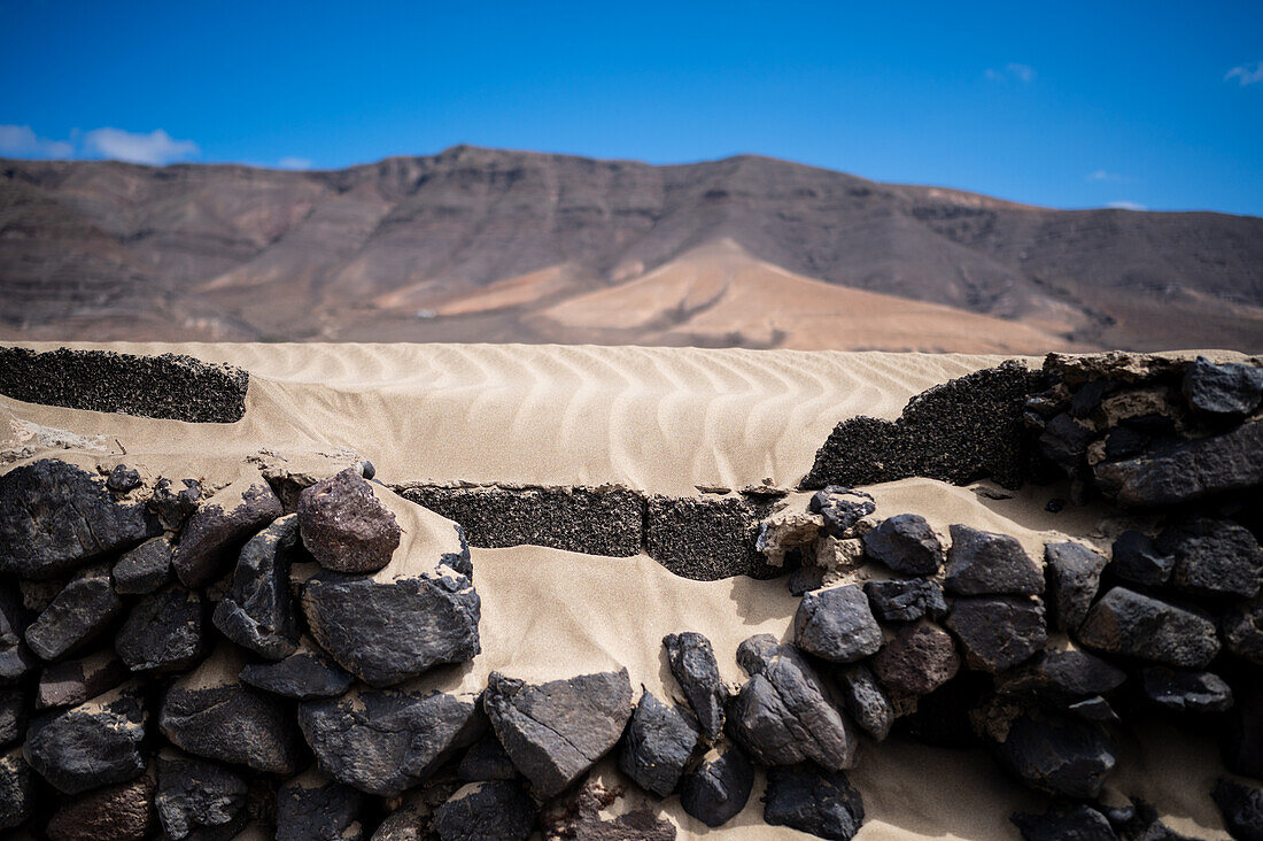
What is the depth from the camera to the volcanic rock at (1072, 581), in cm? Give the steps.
Opposite edges: (1073, 542), (1073, 631)
Physical size across the view ≈ 38.2 cm
Size in pixels = 631 - 542 = 89 px
Focal length ≈ 700 px
Depth = focal length × physical size / size in pixels = 700 × 38.2 / 89 = 300.4 cm
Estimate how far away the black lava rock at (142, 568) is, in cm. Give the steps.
Opposite edges: (115, 585), (172, 552)
Physical size across the view ≈ 28.6 cm
Size in pixels = √((172 - 115)² + (585 - 552)²) = 66 px
Depth = focal length × physical size / size in pixels = 700 × 28.6 / 66 = 303.3 cm
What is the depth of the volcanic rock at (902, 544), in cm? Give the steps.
Opposite edges: (864, 545), (941, 545)
Physical size across the view ≈ 34.2 cm
Size in pixels = 941 - 864 = 77 px
Depth = focal length × physical size / size in pixels = 700 × 34.2 / 77 = 310.9 cm
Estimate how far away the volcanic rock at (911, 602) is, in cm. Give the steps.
Opposite edges: (869, 601), (944, 598)
Physical size across the view ≈ 32.8 cm
Size in pixels = √((944 - 869)² + (601 - 598)²) = 75 px
Depth = focal length × physical size / size in pixels = 700 × 32.8 / 75 = 306.1 cm
